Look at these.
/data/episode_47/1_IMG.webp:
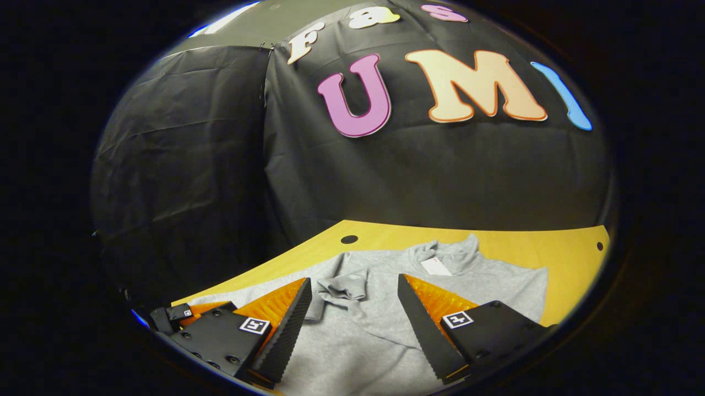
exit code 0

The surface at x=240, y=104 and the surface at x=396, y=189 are 88.4 centimetres apart.
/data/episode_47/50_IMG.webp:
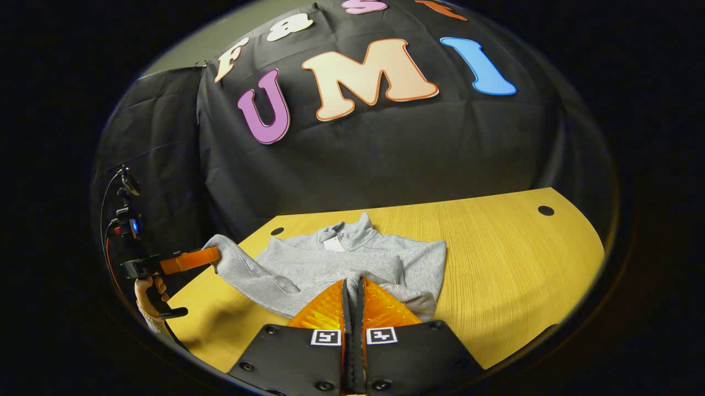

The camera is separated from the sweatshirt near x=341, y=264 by 33.8 centimetres.
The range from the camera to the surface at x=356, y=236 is 40.8 centimetres.
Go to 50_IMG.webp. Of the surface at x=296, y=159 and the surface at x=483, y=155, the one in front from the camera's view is the surface at x=483, y=155.
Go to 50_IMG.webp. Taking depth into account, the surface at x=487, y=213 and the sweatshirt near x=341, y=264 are 38.6 centimetres apart.
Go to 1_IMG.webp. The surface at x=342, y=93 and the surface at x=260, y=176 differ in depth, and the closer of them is the surface at x=342, y=93.
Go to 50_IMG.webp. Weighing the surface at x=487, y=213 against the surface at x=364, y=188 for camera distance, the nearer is the surface at x=487, y=213.
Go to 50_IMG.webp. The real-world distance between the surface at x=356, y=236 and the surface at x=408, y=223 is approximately 14.7 centimetres.
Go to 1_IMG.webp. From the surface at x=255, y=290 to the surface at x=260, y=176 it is 68.4 centimetres.
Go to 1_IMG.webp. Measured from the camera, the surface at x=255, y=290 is 32.4 centimetres away.
